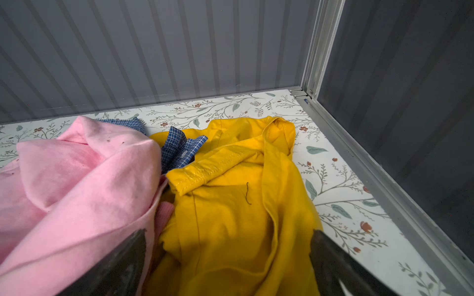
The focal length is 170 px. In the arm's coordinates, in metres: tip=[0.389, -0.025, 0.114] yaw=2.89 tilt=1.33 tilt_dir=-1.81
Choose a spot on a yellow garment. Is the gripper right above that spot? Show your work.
Yellow garment: pixel (237, 232)
Spot straight below the gripper: (229, 259)
Offset right in the image ~ 0.006 m
Offset up in the image ~ 0.017 m
Image right, in the arm's axes = (cos(yaw), sin(yaw)) = (cos(2.89), sin(2.89)) = (-0.969, 0.249)
Image up, in the arm's axes = (-sin(yaw), cos(yaw)) = (-0.249, -0.969)
Move = offset right * image right + offset up * image up = 0.006 * (-0.969, 0.249) + 0.017 * (-0.249, -0.969) = (-0.010, -0.015) m
Target = tip + move = (0.389, -0.025) + (-0.010, -0.015) = (0.379, -0.040) m
Length of the move = sqrt((-0.010)**2 + (-0.015)**2) = 0.018 m
Lined up (within 0.02 m)? 0.018 < 0.02, so yes
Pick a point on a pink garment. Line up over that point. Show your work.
Pink garment: pixel (81, 186)
Spot straight below the gripper: (229, 259)
Offset right in the image ~ -0.090 m
Offset up in the image ~ 0.024 m
Image right, in the arm's axes = (cos(yaw), sin(yaw)) = (cos(2.89), sin(2.89)) = (-0.969, 0.249)
Image up, in the arm's axes = (-sin(yaw), cos(yaw)) = (-0.249, -0.969)
Move = offset right * image right + offset up * image up = -0.090 * (-0.969, 0.249) + 0.024 * (-0.249, -0.969) = (0.081, -0.046) m
Target = tip + move = (0.389, -0.025) + (0.081, -0.046) = (0.470, -0.071) m
Length of the move = sqrt(0.081**2 + (-0.046)**2) = 0.093 m
Already lined up (within 0.02 m)? 0.093 >= 0.02, so no
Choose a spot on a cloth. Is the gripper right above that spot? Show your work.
Cloth: pixel (180, 149)
Spot straight below the gripper: (229, 259)
Offset right in the image ~ -0.072 m
Offset up in the image ~ 0.142 m
Image right, in the arm's axes = (cos(yaw), sin(yaw)) = (cos(2.89), sin(2.89)) = (-0.969, 0.249)
Image up, in the arm's axes = (-sin(yaw), cos(yaw)) = (-0.249, -0.969)
Move = offset right * image right + offset up * image up = -0.072 * (-0.969, 0.249) + 0.142 * (-0.249, -0.969) = (0.034, -0.156) m
Target = tip + move = (0.389, -0.025) + (0.034, -0.156) = (0.423, -0.181) m
Length of the move = sqrt(0.034**2 + (-0.156)**2) = 0.160 m
Lined up (within 0.02 m)? 0.160 >= 0.02, so no
